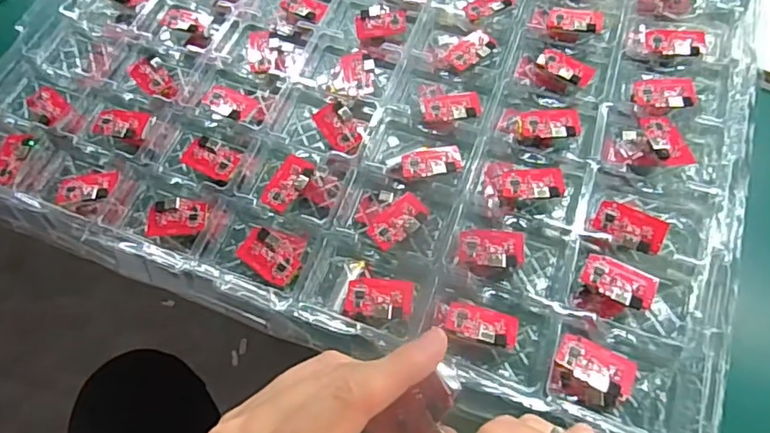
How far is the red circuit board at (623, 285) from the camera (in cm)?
29.5
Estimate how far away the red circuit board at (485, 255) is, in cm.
31.1
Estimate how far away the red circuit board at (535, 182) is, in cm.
32.9
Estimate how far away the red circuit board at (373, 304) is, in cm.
30.0
